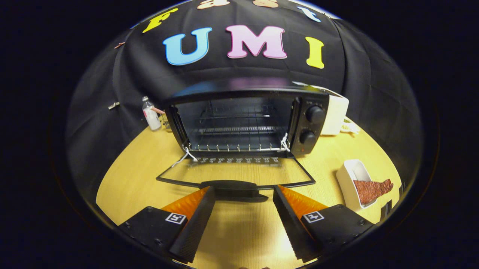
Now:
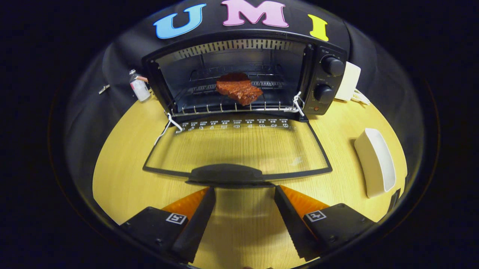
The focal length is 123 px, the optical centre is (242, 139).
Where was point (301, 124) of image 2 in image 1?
[290, 160]
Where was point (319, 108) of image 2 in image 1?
[304, 149]
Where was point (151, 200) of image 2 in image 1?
hidden
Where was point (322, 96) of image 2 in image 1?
[306, 141]
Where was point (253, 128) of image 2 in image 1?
[251, 164]
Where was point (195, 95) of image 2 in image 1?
[205, 135]
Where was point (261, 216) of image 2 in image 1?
[256, 229]
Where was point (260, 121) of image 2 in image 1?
[257, 159]
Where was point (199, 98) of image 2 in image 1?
[208, 138]
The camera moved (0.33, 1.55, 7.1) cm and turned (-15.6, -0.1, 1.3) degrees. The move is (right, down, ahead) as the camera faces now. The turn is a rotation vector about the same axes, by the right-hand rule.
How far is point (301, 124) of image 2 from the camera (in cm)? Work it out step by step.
Same point in image 1: (290, 160)
Lens distortion: too large to triangulate
Depth ≈ 22.3 cm
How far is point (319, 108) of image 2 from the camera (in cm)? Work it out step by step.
Same point in image 1: (304, 149)
Lens distortion: too large to triangulate
Depth ≈ 20.2 cm
